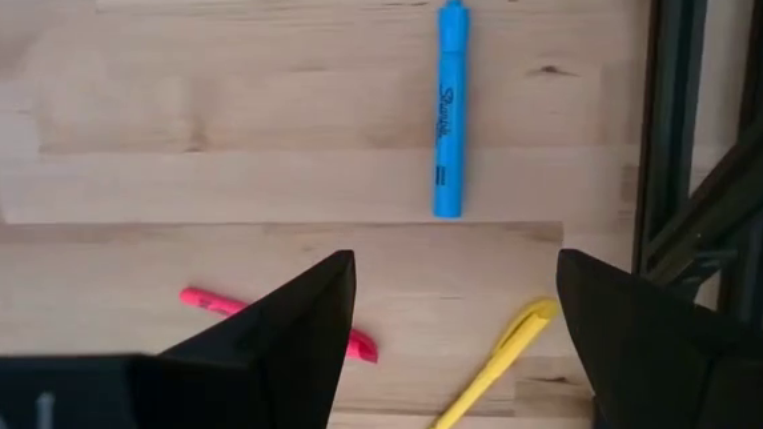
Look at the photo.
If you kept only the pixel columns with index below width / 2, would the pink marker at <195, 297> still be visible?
Yes

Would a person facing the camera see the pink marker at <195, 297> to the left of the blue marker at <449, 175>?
No

